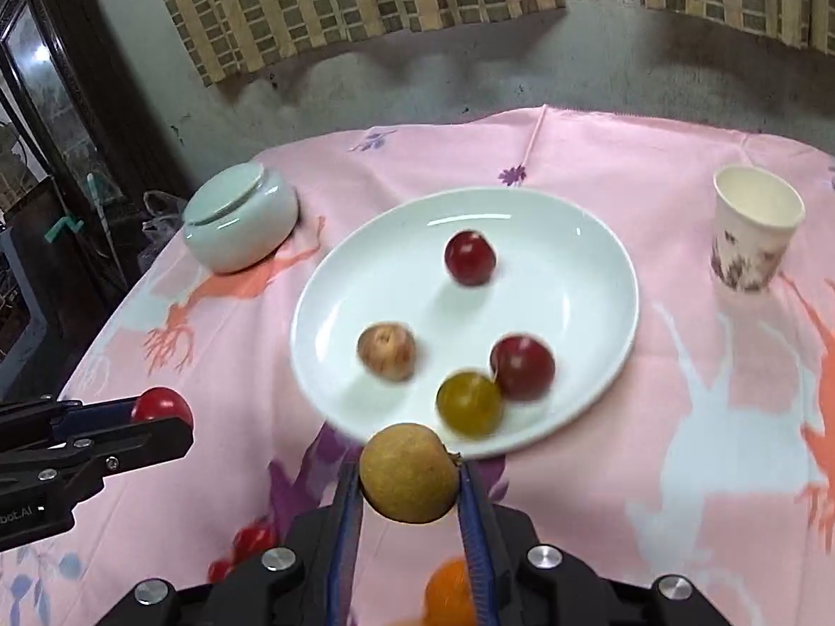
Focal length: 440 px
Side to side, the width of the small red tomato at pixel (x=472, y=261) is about 37 mm.
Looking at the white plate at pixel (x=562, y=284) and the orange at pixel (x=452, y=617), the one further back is the white plate.
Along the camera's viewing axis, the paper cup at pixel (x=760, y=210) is 232 mm out.
